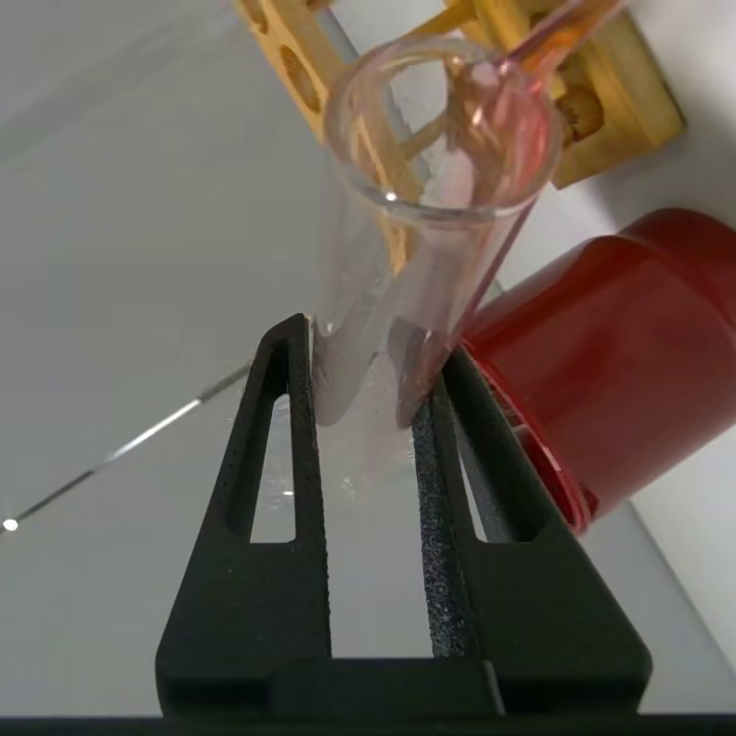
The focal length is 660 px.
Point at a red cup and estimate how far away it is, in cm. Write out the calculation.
Location: (631, 346)
Opposite edges: (570, 250), (704, 444)
Apparent span = √((704 - 570)² + (444 - 250)²) = 236 px
Actual span ≈ 7.3 cm
Distance = focal length · actual span / apparent span = 660 · 7.3 / 236 = 20.4 cm
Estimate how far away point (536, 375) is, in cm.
18.9
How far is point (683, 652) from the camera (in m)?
0.447
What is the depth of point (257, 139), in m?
0.399
